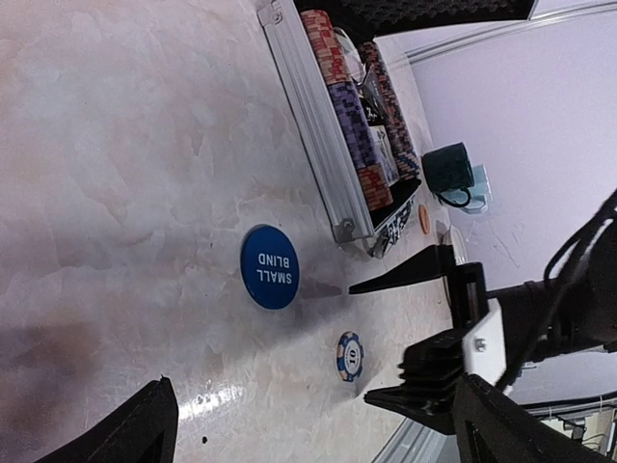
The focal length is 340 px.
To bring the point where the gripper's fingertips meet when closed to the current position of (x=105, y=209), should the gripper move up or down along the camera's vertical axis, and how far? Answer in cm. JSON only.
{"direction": "up", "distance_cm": 6.0}

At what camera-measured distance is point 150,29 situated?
14.8 cm

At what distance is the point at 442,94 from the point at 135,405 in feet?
3.164

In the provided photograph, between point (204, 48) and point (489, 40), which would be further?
point (489, 40)

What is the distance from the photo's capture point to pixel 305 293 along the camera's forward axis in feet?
0.732

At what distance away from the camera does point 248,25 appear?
22.5 cm

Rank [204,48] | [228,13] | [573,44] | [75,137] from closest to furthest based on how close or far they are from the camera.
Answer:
[75,137]
[204,48]
[228,13]
[573,44]

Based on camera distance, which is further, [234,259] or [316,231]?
[316,231]

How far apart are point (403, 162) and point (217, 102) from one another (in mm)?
249

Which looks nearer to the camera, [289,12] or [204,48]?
[204,48]

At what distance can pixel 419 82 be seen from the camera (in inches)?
34.40

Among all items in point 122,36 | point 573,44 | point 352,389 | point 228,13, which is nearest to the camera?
point 122,36

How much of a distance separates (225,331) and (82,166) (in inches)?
3.98

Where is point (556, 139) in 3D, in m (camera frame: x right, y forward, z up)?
(0.609, 0.665, 0.229)

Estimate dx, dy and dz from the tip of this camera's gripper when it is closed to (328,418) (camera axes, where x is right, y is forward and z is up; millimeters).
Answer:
(12, 124, -81)

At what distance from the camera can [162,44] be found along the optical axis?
0.154m

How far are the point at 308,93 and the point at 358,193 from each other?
8.4 cm

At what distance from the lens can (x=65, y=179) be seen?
0.106m

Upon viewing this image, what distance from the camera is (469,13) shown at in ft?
1.012

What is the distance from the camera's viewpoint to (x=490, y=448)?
0.071 m

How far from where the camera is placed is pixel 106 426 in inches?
2.46

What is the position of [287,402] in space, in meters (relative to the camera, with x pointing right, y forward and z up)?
(-0.013, 0.187, -0.102)

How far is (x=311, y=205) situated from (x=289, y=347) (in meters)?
0.105

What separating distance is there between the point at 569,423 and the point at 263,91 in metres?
1.000

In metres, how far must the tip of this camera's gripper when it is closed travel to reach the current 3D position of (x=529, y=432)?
0.062

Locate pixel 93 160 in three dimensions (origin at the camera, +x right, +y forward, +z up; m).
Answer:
(-0.087, 0.117, 0.029)

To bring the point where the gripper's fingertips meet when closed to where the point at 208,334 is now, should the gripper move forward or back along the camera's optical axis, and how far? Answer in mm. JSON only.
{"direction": "forward", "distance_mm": 58}
